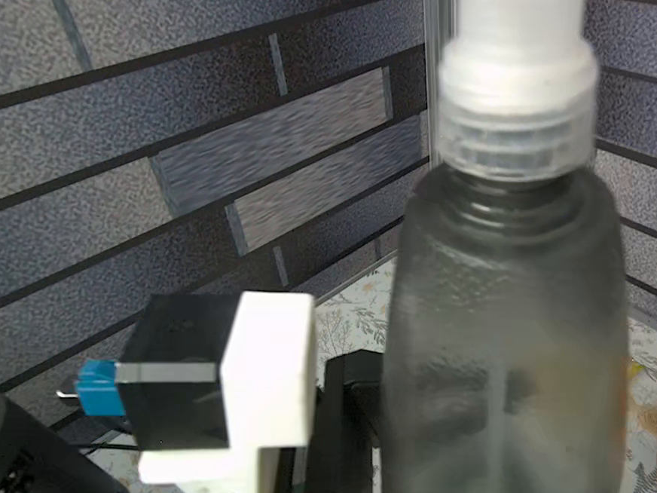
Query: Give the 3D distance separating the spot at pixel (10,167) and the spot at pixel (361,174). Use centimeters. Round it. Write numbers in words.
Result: forty-five centimetres
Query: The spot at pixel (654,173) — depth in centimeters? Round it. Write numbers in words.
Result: sixty centimetres
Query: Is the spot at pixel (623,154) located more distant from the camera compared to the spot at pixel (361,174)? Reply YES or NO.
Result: NO
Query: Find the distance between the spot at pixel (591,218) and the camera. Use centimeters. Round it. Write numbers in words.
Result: ten centimetres
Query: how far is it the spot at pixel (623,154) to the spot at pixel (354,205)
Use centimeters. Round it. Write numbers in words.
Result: forty-one centimetres
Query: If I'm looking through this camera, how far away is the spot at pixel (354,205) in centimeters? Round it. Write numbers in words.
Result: eighty-four centimetres
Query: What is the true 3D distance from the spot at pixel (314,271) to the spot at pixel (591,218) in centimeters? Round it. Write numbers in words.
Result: seventy-five centimetres
